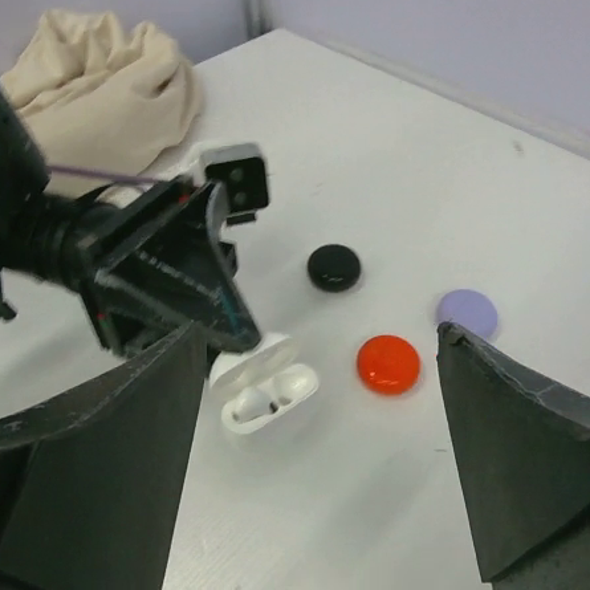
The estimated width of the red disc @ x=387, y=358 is five centimetres.
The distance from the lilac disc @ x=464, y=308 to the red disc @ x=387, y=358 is eight centimetres.
